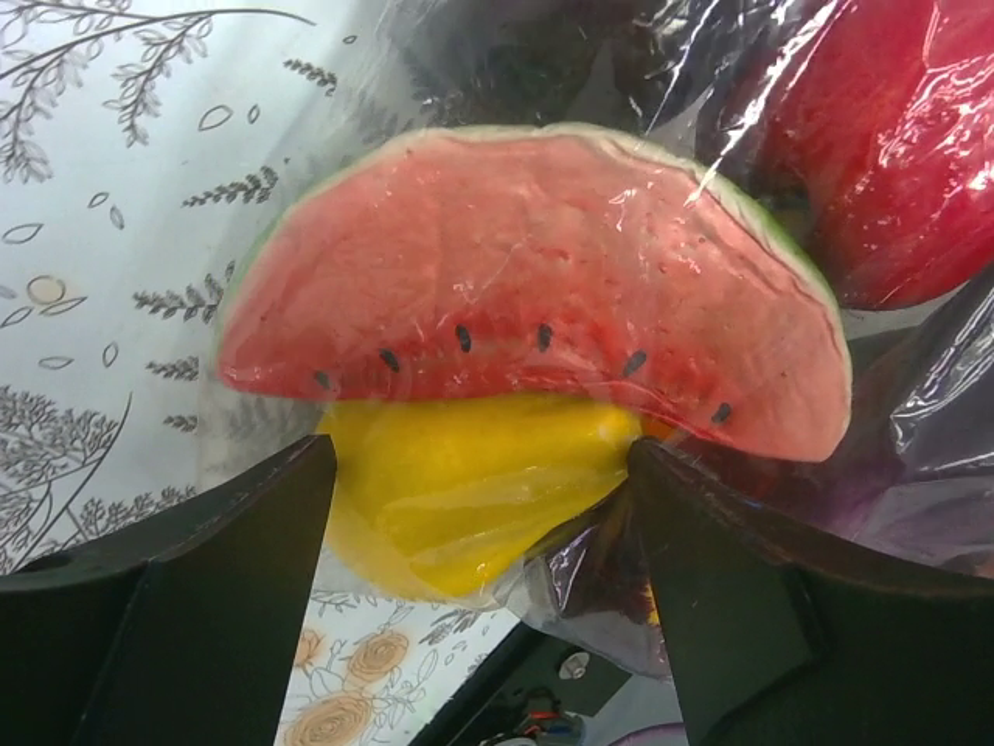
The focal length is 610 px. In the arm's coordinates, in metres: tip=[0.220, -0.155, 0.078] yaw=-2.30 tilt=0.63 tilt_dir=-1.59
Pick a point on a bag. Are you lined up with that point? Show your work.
Bag: at (917, 420)
Where the gripper would land if lowered straight down: (479, 452)
Offset right in the image ≈ 0.087 m
Offset up in the image ≈ 0.012 m
Image right, in the arm's axes = (cos(yaw), sin(yaw)) = (cos(-2.30), sin(-2.30)) = (-0.666, -0.746)
Image up, in the arm's axes = (-sin(yaw), cos(yaw)) = (0.746, -0.666)
Move = offset right × image right + offset up × image up = 0.087 × (-0.666, -0.746) + 0.012 × (0.746, -0.666) = (-0.049, -0.073) m
New position = tip + move = (0.220, -0.155) + (-0.049, -0.073) = (0.171, -0.228) m
Length of the move = √((-0.049)² + (-0.073)²) = 0.088 m
Lined up (within 0.02 m)? 0.088 ≥ 0.02, so no
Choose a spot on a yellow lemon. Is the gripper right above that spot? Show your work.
Yellow lemon: at (466, 482)
Where the gripper would land if lowered straight down: (479, 452)
Offset right in the image ≈ -0.008 m
Offset up in the image ≈ 0.000 m
Image right, in the arm's axes = (cos(yaw), sin(yaw)) = (cos(-2.30), sin(-2.30)) = (-0.666, -0.746)
Image up, in the arm's axes = (-sin(yaw), cos(yaw)) = (0.746, -0.666)
Move = offset right × image right + offset up × image up = -0.008 × (-0.666, -0.746) + 0.000 × (0.746, -0.666) = (0.005, 0.006) m
New position = tip + move = (0.220, -0.155) + (0.005, 0.006) = (0.225, -0.149) m
Length of the move = √(0.005² + 0.006²) = 0.008 m
Lined up (within 0.02 m)? 0.008 < 0.02, so yes
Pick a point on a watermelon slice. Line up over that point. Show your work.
Watermelon slice: at (528, 271)
Where the gripper would land if lowered straight down: (479, 452)
Offset right in the image ≈ 0.008 m
Offset up in the image ≈ 0.047 m
Image right, in the arm's axes = (cos(yaw), sin(yaw)) = (cos(-2.30), sin(-2.30)) = (-0.666, -0.746)
Image up, in the arm's axes = (-sin(yaw), cos(yaw)) = (0.746, -0.666)
Move = offset right × image right + offset up × image up = 0.008 × (-0.666, -0.746) + 0.047 × (0.746, -0.666) = (0.030, -0.037) m
New position = tip + move = (0.220, -0.155) + (0.030, -0.037) = (0.250, -0.192) m
Length of the move = √(0.030² + (-0.037)²) = 0.048 m
Lined up to begin with (within 0.02 m)? 0.048 ≥ 0.02, so no
